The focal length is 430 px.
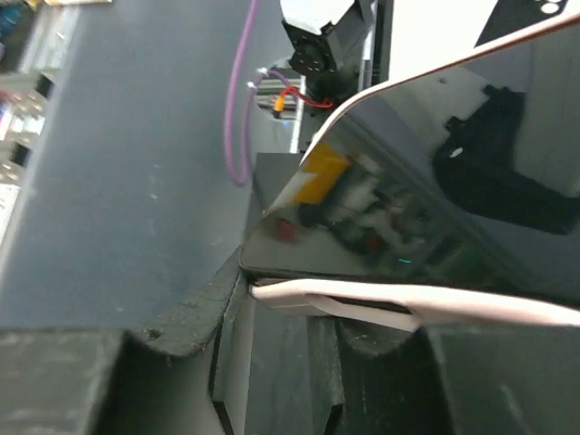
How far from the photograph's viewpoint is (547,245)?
0.06 meters

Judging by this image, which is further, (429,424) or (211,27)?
(211,27)

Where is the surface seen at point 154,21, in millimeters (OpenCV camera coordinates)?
(-217, -315, 671)

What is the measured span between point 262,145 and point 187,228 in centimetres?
14.2

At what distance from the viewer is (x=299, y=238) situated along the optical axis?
0.345 feet

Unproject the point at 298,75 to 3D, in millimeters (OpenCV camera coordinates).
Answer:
(11, -188, 558)

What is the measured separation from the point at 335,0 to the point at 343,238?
0.35 m

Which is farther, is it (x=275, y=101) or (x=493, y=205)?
(x=275, y=101)

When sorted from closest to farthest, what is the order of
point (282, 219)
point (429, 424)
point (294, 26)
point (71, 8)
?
1. point (429, 424)
2. point (282, 219)
3. point (294, 26)
4. point (71, 8)

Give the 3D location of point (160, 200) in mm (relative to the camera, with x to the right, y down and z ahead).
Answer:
(-172, -23, 567)

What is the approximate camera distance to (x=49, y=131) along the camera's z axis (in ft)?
2.17

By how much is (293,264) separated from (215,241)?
1.430 feet

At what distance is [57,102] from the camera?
676mm

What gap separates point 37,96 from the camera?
2.214 ft

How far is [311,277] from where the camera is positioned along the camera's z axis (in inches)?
3.74

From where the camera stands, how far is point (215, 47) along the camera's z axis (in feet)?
2.04

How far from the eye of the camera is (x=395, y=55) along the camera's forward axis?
542mm

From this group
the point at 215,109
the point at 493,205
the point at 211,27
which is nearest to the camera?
the point at 493,205

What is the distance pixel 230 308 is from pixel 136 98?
615 millimetres

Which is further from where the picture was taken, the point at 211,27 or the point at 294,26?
the point at 211,27

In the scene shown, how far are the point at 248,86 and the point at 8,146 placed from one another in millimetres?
383

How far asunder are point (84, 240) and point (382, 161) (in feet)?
1.87

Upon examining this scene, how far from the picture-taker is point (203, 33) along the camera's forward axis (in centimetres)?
63.6
